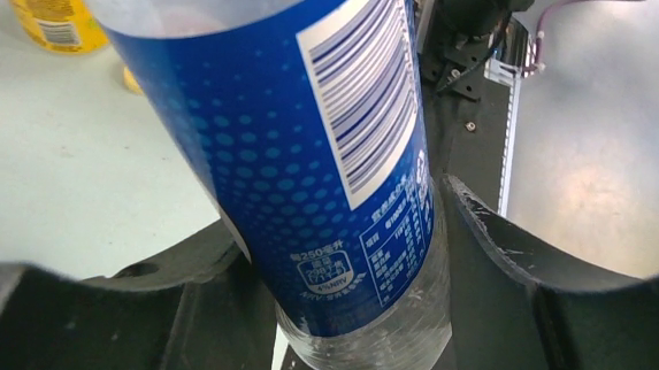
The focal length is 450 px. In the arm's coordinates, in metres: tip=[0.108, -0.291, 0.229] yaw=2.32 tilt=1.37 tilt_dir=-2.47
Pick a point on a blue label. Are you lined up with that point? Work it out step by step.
Blue label: at (290, 109)
Going straight down, the gripper lands at: (275, 281)
Offset right in the picture ≈ -0.037 m (as if seen from straight overhead; perspective puts the point's pixel right of the landing spot)
Offset up in the picture ≈ -0.021 m (as if seen from straight overhead; perspective puts the point's pixel above the landing spot)
Picture right, in the arm's axes = (cos(yaw), sin(yaw)) = (cos(2.32), sin(2.32)) = (-0.681, 0.732)
Picture up, in the arm's axes = (-sin(yaw), cos(yaw)) = (-0.732, -0.681)
Move = offset right × picture right + offset up × picture up = -0.037 × (-0.681, 0.732) + (-0.021) × (-0.732, -0.681) = (0.041, -0.013) m
Target = tip + move = (0.108, -0.291) + (0.041, -0.013) = (0.149, -0.304) m
Length of the move = √(0.041² + (-0.013)²) = 0.043 m
Lined up (within 0.02 m)? 0.043 ≥ 0.02, so no
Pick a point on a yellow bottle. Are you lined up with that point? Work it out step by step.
Yellow bottle: at (52, 14)
Going straight down, the gripper lands at: (275, 281)
Offset right in the picture ≈ -0.175 m
Offset up in the picture ≈ 0.159 m
Picture right, in the arm's axes = (cos(yaw), sin(yaw)) = (cos(2.32), sin(2.32)) = (-0.681, 0.732)
Picture up, in the arm's axes = (-sin(yaw), cos(yaw)) = (-0.732, -0.681)
Move = offset right × picture right + offset up × picture up = -0.175 × (-0.681, 0.732) + 0.159 × (-0.732, -0.681) = (0.003, -0.236) m
Target = tip + move = (0.108, -0.291) + (0.003, -0.236) = (0.111, -0.527) m
Length of the move = √(0.003² + (-0.236)²) = 0.236 m
Lined up (within 0.02 m)? 0.236 ≥ 0.02, so no
